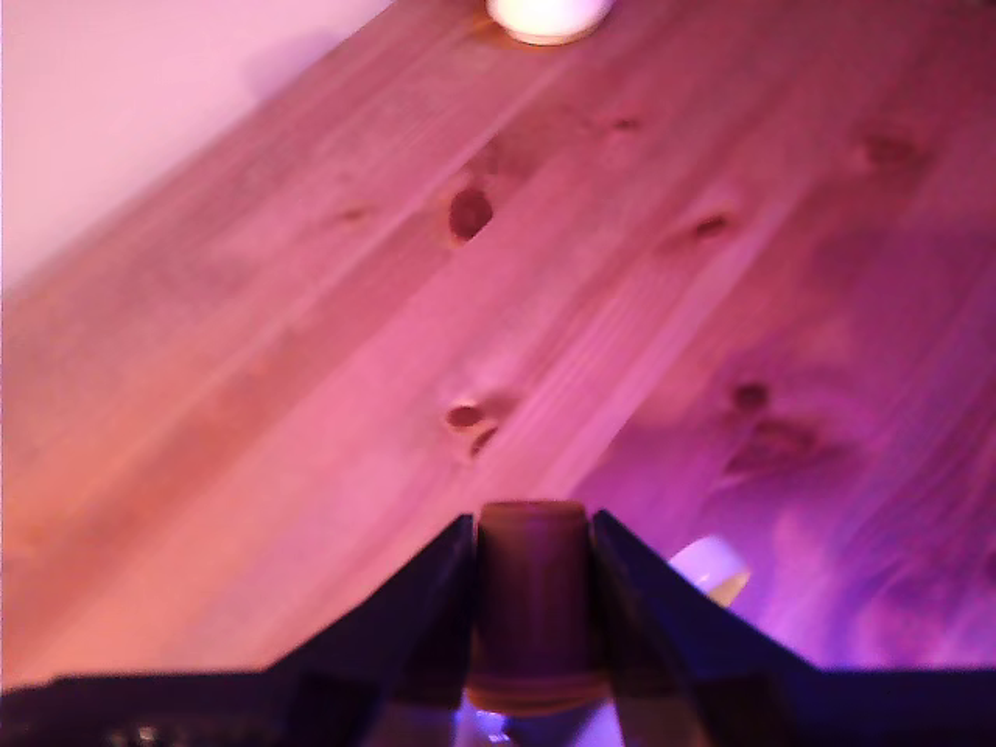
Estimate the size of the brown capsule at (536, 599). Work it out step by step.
Physical size ≈ 3.4 cm
Endpoints: (536, 501), (536, 716)
Apparent size = 716 - 501 = 215 px
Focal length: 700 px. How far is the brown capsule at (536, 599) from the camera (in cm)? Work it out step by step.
Distance = focal length * physical size / apparent size = 700 * 3.4 / 215 = 11.1 cm
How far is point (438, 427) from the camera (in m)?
0.33
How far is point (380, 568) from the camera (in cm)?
29.4
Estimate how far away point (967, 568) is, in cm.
25.8
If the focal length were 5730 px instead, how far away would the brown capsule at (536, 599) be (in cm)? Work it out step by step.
Distance = focal length * physical size / apparent size = 5730 * 3.4 / 215 = 90.6 cm
